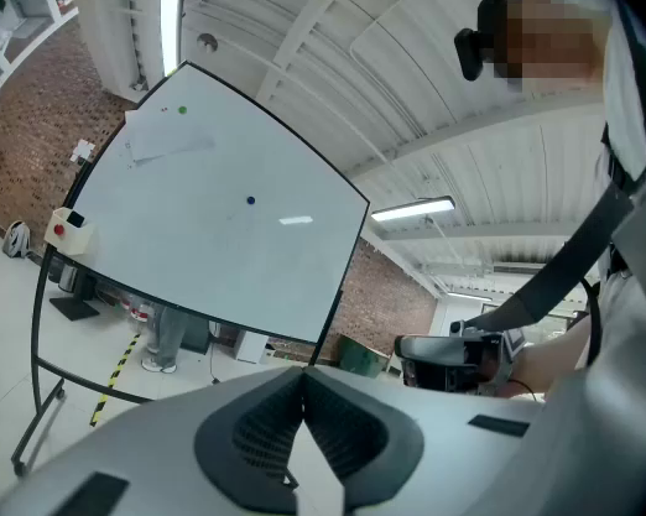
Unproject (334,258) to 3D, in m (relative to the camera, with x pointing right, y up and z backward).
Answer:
(0.067, 0.001, -1.058)

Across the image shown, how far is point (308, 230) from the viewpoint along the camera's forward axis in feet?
3.09

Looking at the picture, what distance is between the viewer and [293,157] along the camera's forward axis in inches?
34.06

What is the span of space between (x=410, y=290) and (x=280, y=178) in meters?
5.07

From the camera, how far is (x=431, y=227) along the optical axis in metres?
3.42

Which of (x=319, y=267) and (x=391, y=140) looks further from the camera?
(x=391, y=140)

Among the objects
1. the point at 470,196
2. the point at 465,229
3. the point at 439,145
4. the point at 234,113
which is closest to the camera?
the point at 234,113

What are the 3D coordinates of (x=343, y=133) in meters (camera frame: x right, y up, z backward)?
(0.288, 1.637, -2.218)

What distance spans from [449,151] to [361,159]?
1183 mm

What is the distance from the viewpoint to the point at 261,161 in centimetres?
76.4

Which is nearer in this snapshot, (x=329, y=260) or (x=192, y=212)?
(x=192, y=212)

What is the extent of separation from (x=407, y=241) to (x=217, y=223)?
4.29 meters

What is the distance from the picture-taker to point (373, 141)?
7.198 ft

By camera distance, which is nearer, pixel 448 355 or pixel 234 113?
pixel 448 355

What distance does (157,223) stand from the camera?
1.715 ft

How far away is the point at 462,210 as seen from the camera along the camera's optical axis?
2.60 m

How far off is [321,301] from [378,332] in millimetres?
3839

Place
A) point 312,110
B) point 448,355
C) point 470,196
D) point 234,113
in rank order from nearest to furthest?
point 448,355, point 234,113, point 312,110, point 470,196

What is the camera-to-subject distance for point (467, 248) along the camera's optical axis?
11.237 ft

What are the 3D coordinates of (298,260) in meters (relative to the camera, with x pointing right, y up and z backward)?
(-0.119, -0.012, -0.916)

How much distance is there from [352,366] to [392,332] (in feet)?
6.14

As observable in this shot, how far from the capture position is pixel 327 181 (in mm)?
1002

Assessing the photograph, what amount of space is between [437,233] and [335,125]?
2610mm
